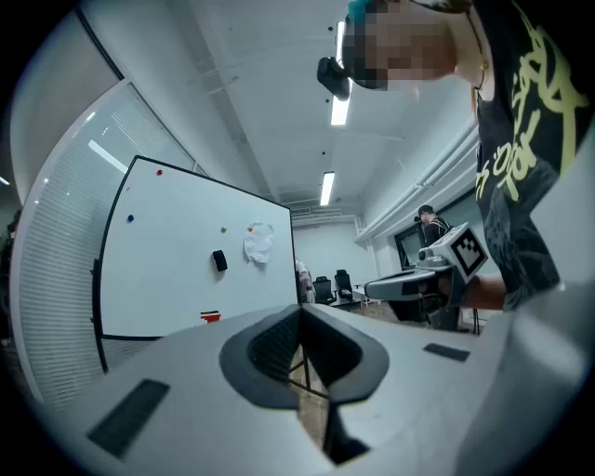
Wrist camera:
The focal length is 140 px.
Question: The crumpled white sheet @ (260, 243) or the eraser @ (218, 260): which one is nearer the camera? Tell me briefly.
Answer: Going with the eraser.

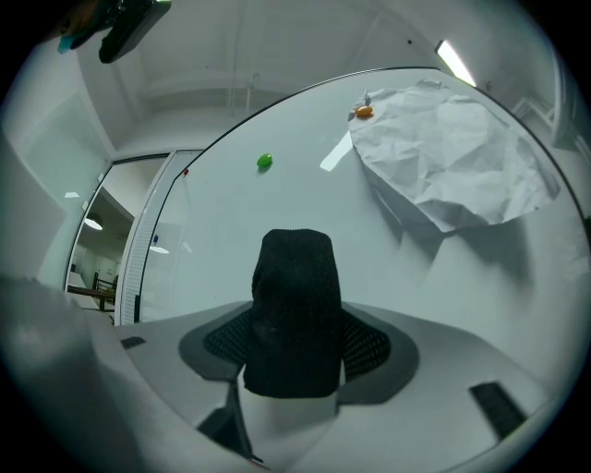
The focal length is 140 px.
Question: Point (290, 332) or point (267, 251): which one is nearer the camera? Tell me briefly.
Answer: Going with point (290, 332).

